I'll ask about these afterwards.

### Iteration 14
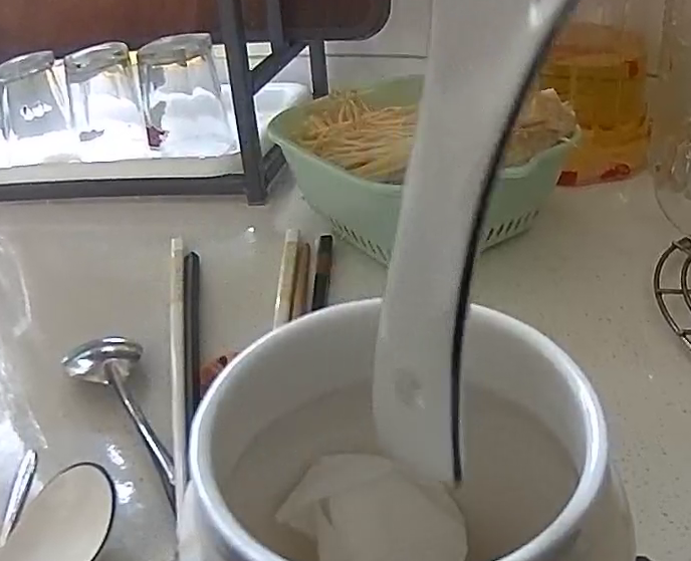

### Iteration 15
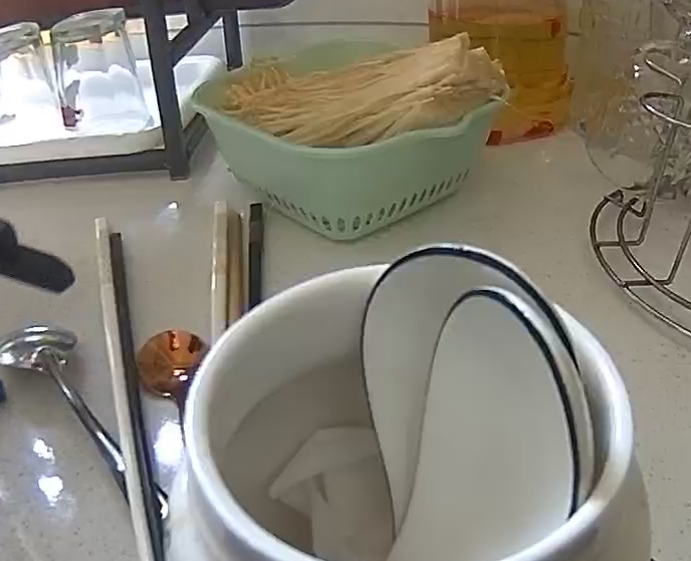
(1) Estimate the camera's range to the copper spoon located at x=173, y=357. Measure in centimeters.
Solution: 29.2
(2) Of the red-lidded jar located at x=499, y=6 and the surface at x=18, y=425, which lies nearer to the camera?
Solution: surface at x=18, y=425
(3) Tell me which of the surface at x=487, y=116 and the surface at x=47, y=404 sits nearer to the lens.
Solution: surface at x=47, y=404
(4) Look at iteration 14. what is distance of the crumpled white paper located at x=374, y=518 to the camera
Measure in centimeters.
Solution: 11.6
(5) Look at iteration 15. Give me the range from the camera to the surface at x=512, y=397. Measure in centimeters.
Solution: 10.1
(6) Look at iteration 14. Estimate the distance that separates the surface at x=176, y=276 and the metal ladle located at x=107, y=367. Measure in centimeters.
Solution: 7.7
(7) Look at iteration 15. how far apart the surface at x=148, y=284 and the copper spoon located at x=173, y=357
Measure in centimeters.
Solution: 7.2
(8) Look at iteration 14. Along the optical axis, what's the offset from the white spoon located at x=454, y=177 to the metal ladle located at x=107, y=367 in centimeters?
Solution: 22.3
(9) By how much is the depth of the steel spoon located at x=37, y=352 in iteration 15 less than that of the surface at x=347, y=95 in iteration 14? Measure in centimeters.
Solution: 12.6
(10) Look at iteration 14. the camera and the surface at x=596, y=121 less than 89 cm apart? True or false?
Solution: True
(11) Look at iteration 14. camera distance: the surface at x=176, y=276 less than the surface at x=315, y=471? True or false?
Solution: False
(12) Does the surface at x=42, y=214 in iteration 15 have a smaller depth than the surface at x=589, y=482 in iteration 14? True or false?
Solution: False
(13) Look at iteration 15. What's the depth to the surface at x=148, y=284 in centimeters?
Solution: 35.2
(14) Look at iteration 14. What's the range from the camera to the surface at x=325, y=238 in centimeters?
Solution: 40.3
